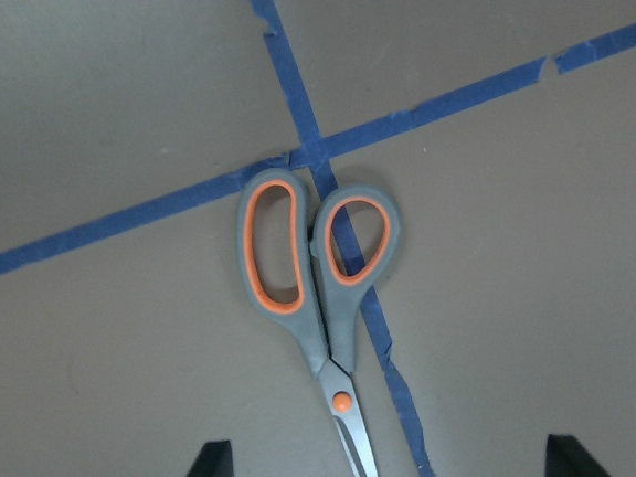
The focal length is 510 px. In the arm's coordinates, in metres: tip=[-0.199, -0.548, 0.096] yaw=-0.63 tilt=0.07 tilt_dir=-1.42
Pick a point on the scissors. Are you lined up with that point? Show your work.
Scissors: at (309, 320)
Where the gripper would land: (361, 345)
Gap right in the picture ~ -0.025 m
Gap up in the picture ~ 0.018 m
Picture right, in the arm's axes = (cos(yaw), sin(yaw)) = (cos(-0.63), sin(-0.63)) = (0.808, -0.589)
Picture up, in the arm's axes = (-sin(yaw), cos(yaw)) = (0.589, 0.808)
Move = gap right * picture right + gap up * picture up = -0.025 * (0.808, -0.589) + 0.018 * (0.589, 0.808) = (-0.010, 0.029) m
Target = tip + move = (-0.199, -0.548) + (-0.010, 0.029) = (-0.209, -0.519) m
Length of the move = sqrt((-0.010)**2 + 0.029**2) = 0.031 m
Lined up (within 0.02 m)? 0.031 >= 0.02, so no
